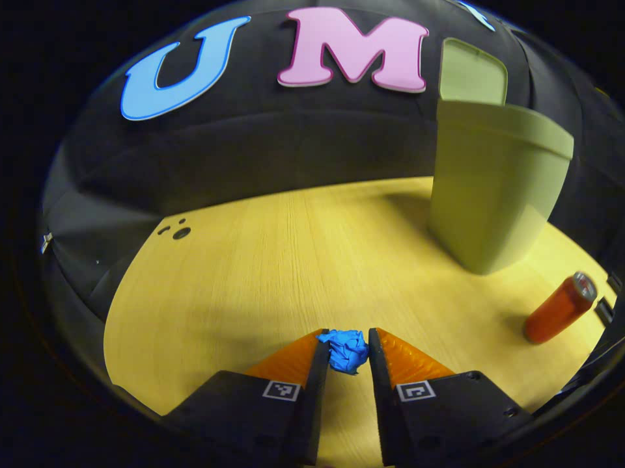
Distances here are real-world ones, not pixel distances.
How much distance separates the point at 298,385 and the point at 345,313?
0.188 metres

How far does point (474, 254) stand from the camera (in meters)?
0.248

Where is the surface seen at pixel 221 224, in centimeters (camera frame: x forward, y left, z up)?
(46.1, 21.6, 2.6)

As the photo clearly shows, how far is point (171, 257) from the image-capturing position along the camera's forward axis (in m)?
0.373

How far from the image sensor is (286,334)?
0.221m

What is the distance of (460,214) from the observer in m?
0.271

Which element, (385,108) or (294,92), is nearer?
(294,92)

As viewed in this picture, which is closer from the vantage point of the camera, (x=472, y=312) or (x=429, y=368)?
(x=429, y=368)

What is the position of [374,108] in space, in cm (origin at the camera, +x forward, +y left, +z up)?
(38.6, -12.7, 33.4)

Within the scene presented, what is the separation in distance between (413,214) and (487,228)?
211 mm

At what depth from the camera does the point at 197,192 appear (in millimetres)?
497

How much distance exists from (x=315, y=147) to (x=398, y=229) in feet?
0.932

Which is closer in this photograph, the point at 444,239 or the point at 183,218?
the point at 444,239

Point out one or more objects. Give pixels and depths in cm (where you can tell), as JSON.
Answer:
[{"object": "pale green bin", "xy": [493, 188], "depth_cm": 18.7}, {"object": "wooden desktop", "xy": [294, 273], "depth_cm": 31.0}, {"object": "blue crumpled paper", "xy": [346, 350], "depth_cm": 10.9}, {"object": "orange-red pop can", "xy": [560, 308]}]

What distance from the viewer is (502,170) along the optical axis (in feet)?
0.529

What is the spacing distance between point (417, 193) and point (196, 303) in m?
0.574

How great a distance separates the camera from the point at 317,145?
45.0 cm

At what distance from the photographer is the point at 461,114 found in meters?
0.194
